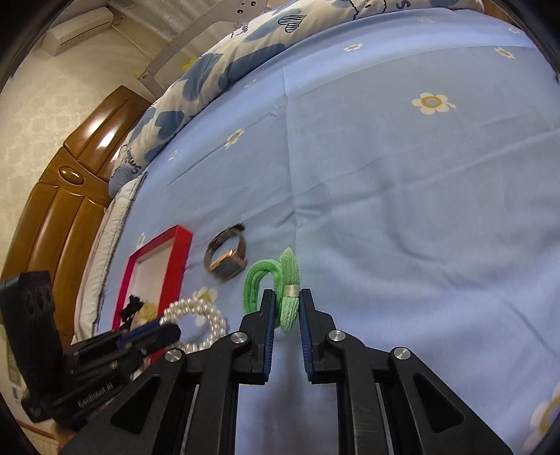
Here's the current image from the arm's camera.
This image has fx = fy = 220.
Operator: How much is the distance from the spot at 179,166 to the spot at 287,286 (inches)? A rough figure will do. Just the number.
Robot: 20
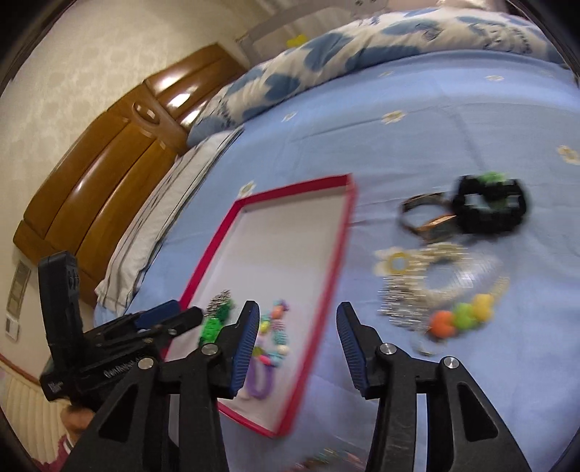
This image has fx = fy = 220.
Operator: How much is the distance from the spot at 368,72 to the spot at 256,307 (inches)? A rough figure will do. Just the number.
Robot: 30
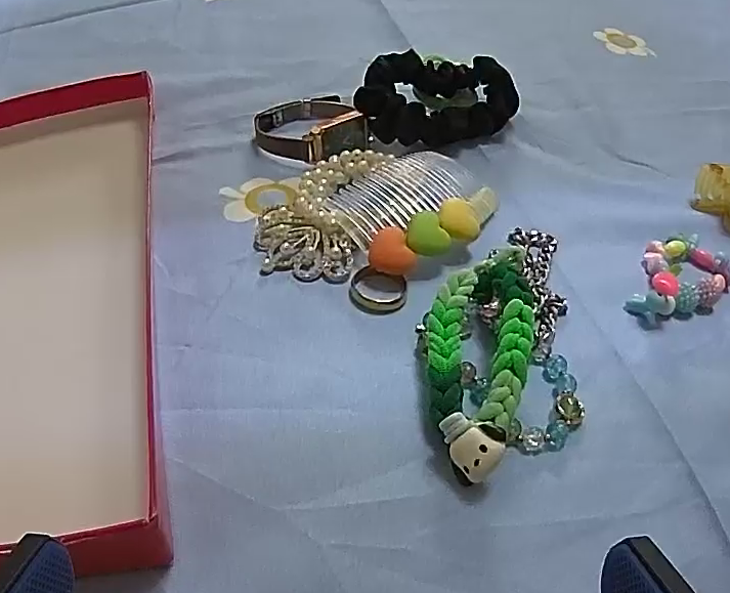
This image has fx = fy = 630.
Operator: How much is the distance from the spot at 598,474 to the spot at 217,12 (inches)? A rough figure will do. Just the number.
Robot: 17
